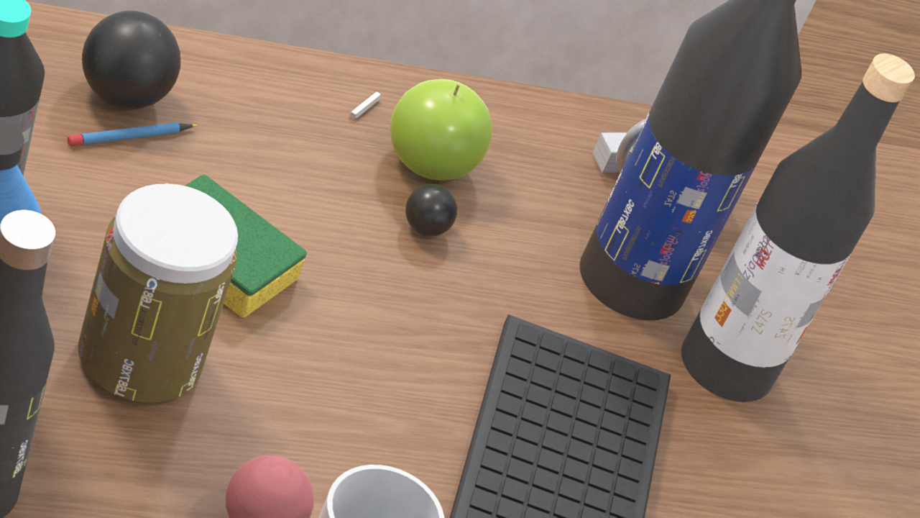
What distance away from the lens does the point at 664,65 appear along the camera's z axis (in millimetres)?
2273

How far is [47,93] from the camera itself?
5.328ft

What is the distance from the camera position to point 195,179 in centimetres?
156.2

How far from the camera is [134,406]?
1.430 meters

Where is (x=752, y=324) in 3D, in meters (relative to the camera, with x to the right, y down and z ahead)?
(0.213, 0.048, 1.556)

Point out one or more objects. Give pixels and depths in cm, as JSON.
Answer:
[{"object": "bottle", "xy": [794, 246], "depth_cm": 150.2}]

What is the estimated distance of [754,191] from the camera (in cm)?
179.9

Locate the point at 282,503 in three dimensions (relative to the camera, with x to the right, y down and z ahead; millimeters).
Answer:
(-112, 154, 1344)

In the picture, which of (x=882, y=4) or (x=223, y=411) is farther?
(x=882, y=4)

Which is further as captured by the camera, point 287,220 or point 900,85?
point 287,220

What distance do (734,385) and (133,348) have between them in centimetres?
46.7

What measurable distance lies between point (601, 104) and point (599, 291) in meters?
0.241

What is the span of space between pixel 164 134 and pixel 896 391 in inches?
23.72

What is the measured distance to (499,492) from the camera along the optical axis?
145.3cm

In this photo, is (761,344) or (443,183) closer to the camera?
(761,344)

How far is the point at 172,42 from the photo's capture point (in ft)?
5.278

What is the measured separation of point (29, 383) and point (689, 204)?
53.6cm

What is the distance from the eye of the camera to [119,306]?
1375mm
